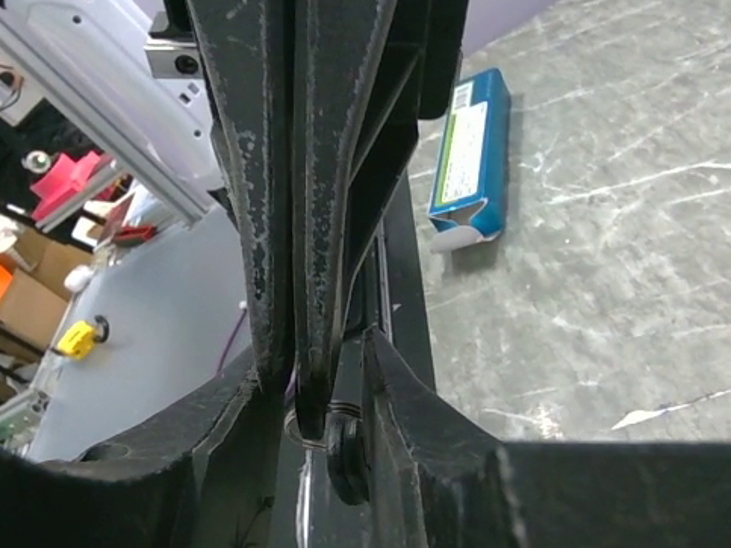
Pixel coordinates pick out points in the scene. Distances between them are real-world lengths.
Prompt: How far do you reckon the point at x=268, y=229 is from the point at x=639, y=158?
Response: Estimated: 0.418 m.

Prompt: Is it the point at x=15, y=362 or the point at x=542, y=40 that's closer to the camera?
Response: The point at x=542, y=40 is closer to the camera.

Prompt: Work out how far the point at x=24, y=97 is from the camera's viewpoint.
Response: I'd say 0.814 m.

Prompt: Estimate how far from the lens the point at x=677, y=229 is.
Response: Maybe 0.387 m.

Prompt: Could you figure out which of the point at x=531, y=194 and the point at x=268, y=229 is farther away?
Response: Farther: the point at x=531, y=194

